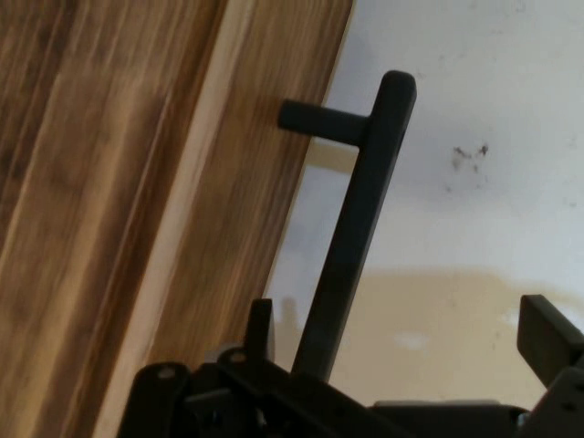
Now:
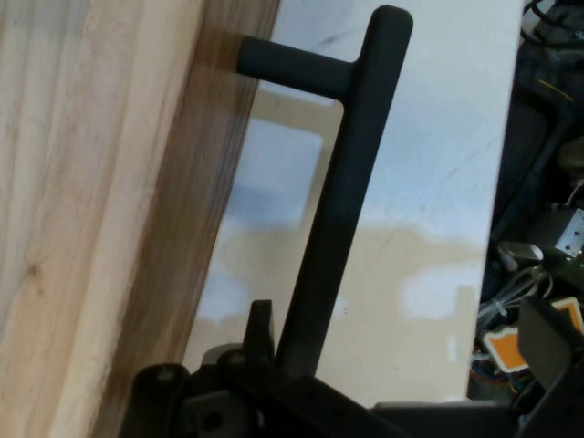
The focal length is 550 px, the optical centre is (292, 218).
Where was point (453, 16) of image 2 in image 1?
out of view
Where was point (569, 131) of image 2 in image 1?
out of view
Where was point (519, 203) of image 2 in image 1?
out of view
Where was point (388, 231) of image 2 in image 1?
out of view
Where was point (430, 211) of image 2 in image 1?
out of view
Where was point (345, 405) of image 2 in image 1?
on the gripper
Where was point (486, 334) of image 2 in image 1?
out of view
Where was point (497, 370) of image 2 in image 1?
out of view
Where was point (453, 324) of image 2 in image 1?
out of view
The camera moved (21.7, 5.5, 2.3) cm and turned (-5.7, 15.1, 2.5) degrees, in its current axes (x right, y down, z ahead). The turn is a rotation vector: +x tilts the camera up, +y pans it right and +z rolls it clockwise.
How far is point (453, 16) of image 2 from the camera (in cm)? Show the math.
In image 1: out of view, so can't triangulate
Estimated depth ≈ 25.6 cm
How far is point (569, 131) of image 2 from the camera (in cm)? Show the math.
In image 1: out of view, so can't triangulate
Estimated depth ≈ 110.1 cm
